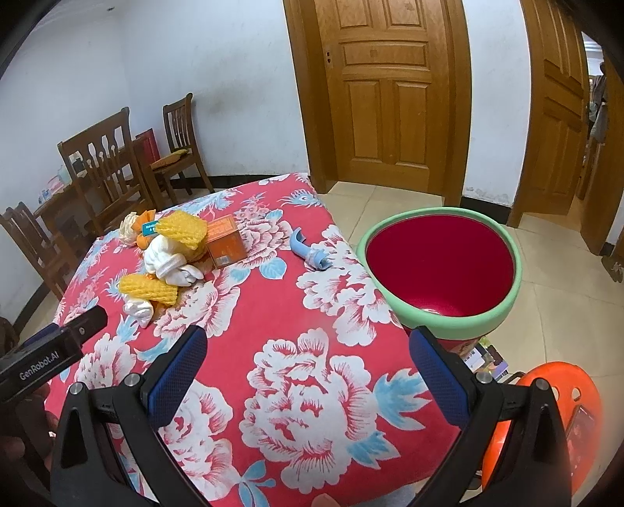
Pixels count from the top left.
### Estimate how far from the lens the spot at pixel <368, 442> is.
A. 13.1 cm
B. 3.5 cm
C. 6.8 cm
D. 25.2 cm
A

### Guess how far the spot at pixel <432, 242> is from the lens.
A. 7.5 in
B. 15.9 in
B

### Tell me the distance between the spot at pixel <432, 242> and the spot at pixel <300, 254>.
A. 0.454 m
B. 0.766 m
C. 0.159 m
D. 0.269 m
D

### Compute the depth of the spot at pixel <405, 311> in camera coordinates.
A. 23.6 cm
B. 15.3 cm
A

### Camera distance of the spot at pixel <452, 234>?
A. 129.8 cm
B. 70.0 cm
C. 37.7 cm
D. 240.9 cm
C

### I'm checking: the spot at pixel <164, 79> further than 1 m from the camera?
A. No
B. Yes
B

